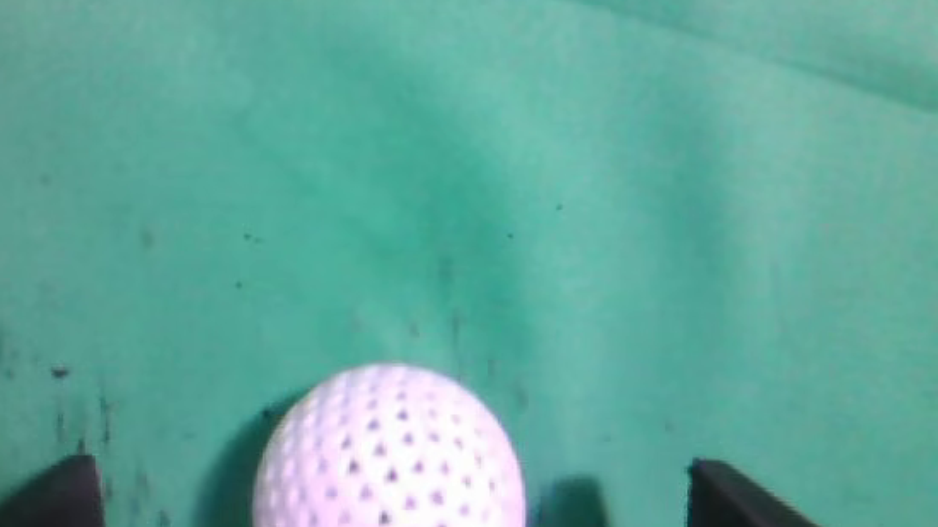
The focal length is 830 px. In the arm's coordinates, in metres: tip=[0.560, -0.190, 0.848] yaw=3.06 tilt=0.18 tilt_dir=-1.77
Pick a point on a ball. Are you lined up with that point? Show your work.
Ball: pixel (389, 507)
Going straight down, the gripper lands at: (388, 450)
Gap right in the picture ≈ -0.001 m
Gap up in the picture ≈ -0.004 m
Picture right, in the arm's axes = (cos(yaw), sin(yaw)) = (cos(3.06), sin(3.06)) = (-0.997, 0.082)
Picture up, in the arm's axes = (-sin(yaw), cos(yaw)) = (-0.082, -0.997)
Move = gap right × picture right + gap up × picture up = -0.001 × (-0.997, 0.082) + (-0.004) × (-0.082, -0.997) = (0.001, 0.004) m
New position = tip + move = (0.560, -0.190) + (0.001, 0.004) = (0.561, -0.186) m
Length of the move = √(0.001² + 0.004²) = 0.004 m
Lined up (within 0.02 m)? 0.004 < 0.02, so yes
